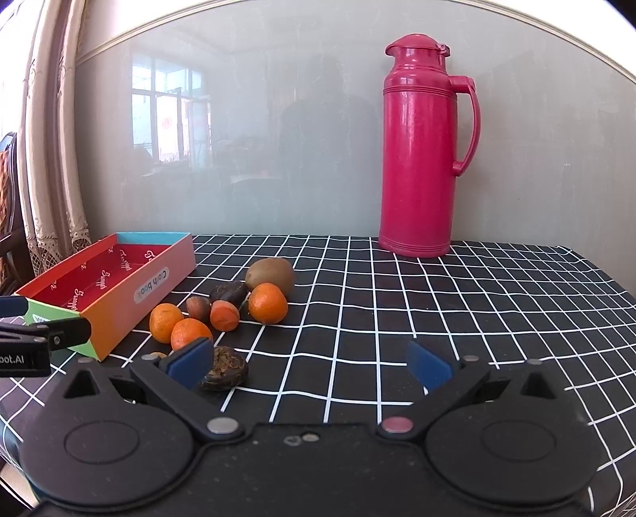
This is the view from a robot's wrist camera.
The z-distance from the camera to the spot at 311,88 is 19.6 inches.
In this image, the depth of the spot at 351,64 is roughly 18.4 inches.
From the viewpoint of this photo, the spot at 272,360 is 10.0 inches away.
